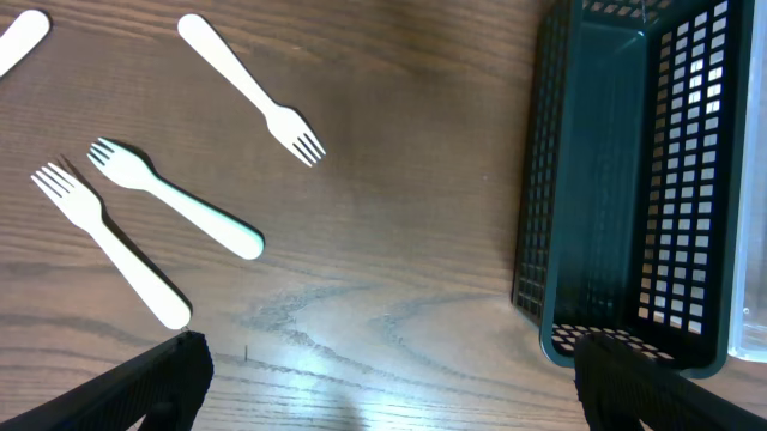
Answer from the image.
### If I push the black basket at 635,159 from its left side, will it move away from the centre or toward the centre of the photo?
away from the centre

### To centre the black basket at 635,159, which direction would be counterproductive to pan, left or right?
left

